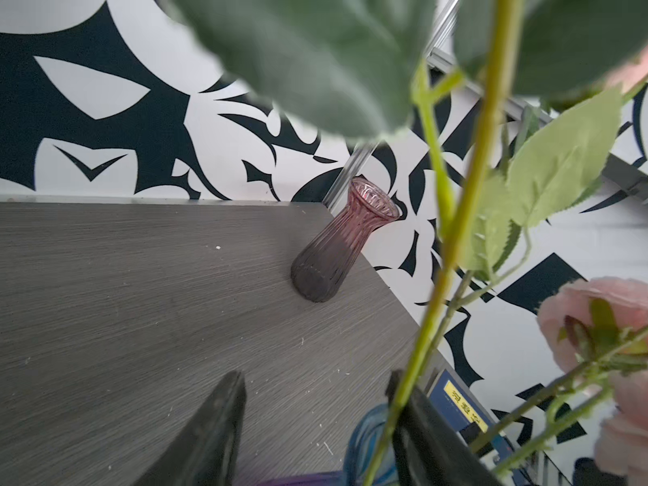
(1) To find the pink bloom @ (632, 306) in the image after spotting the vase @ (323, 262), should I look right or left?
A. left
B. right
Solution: B
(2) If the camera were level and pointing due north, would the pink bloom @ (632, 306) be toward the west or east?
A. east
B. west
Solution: A
